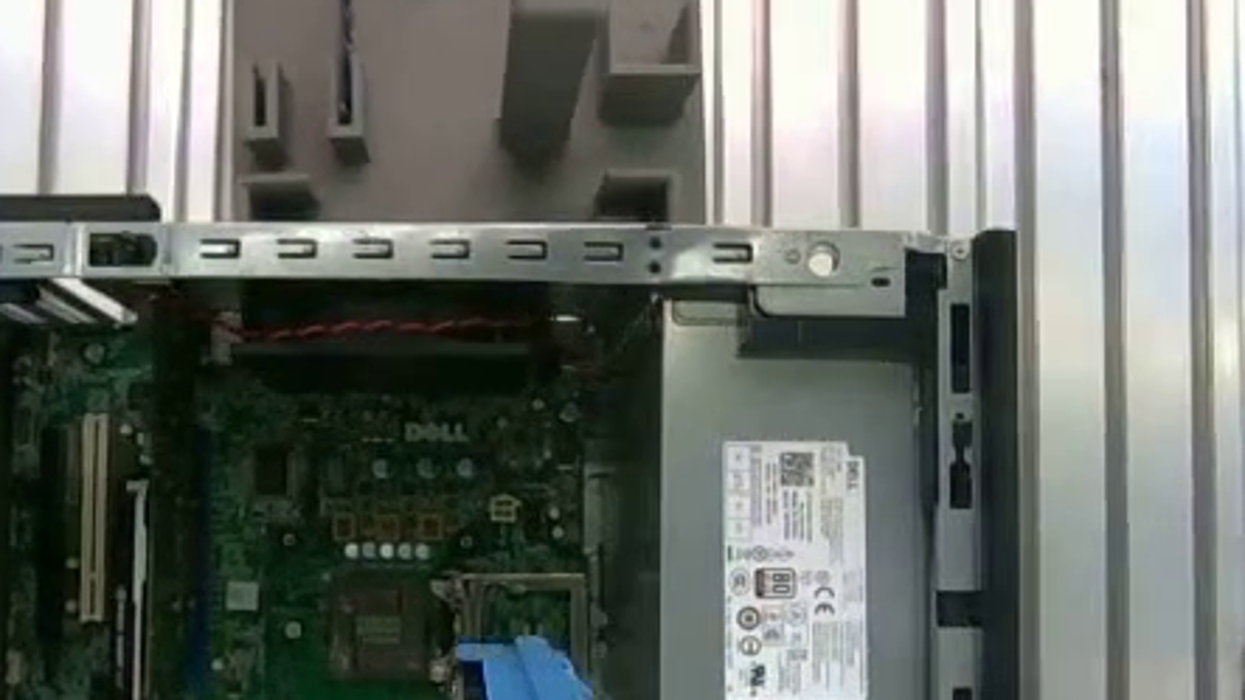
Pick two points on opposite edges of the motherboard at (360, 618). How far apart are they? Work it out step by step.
Real span ~ 24.2 cm
Opposite edges: (11, 604), (590, 628)
Apparent span = sqrt((590 - 11)**2 + (628 - 604)**2) = 579 px
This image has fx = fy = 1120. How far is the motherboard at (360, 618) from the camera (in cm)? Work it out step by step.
Distance from the camera = focal length * real span / apparent span = 1120 * 24.2 / 579 = 46.8 cm
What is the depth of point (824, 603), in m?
0.331
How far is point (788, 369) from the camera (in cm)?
33.4
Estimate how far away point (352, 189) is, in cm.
48.7
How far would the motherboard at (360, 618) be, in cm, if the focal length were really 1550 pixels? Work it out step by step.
Distance from the camera = focal length * real span / apparent span = 1550 * 24.2 / 579 = 64.8 cm
